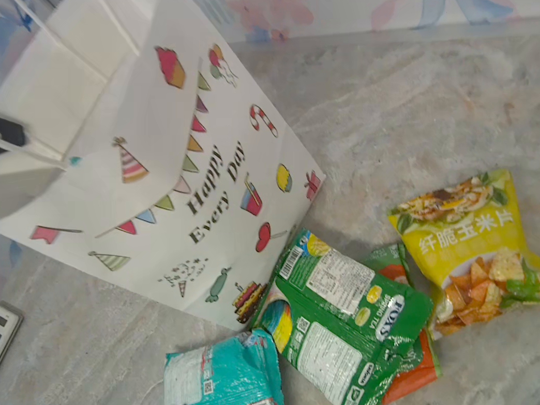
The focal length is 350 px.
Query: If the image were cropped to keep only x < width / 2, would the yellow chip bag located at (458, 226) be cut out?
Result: Yes.
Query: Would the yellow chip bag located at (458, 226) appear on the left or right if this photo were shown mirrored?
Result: Left.
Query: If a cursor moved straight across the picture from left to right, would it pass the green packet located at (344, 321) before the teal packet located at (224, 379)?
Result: No.
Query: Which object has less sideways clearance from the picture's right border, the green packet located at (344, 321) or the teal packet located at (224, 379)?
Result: The green packet.
